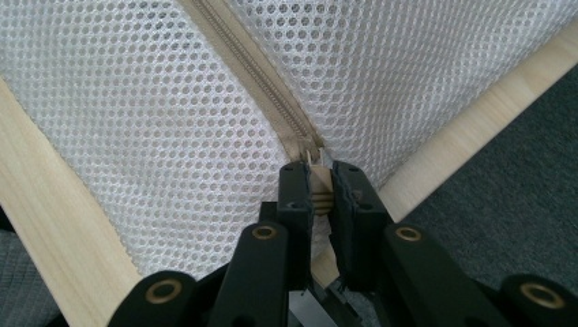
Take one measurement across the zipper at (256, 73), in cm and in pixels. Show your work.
True span ≈ 1.3 cm
Edge pixels: (242, 83), (270, 64)
Span in the image = √((270 − 242)² + (83 − 64)²) = 34 px
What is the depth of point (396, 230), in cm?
6.7
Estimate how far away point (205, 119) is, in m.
0.122
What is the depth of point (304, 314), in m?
0.128
